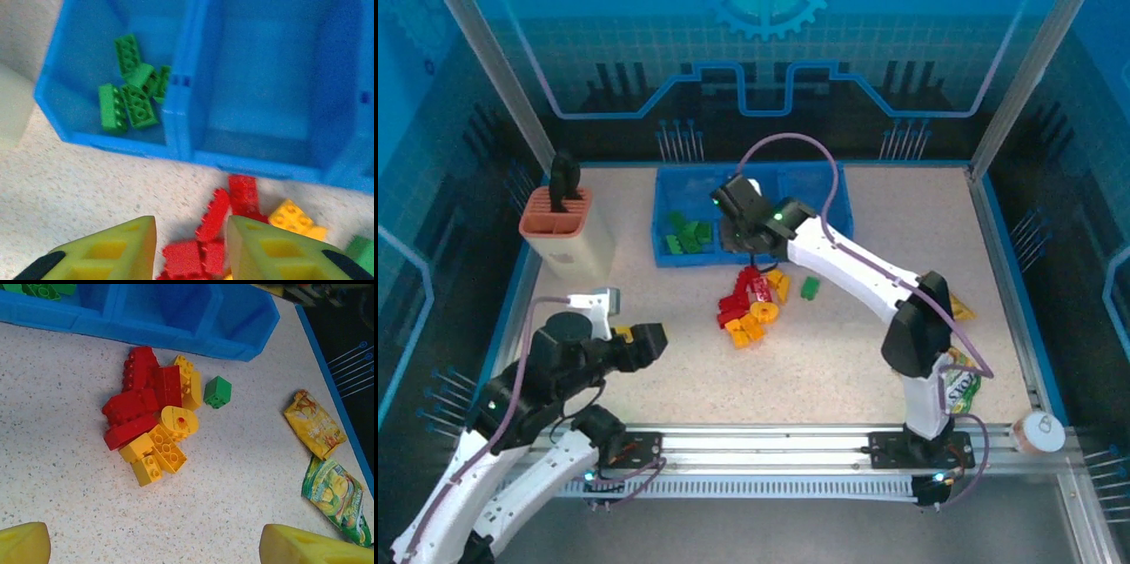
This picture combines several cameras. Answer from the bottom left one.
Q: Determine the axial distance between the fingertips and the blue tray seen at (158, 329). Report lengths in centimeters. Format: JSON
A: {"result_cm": 36.1}
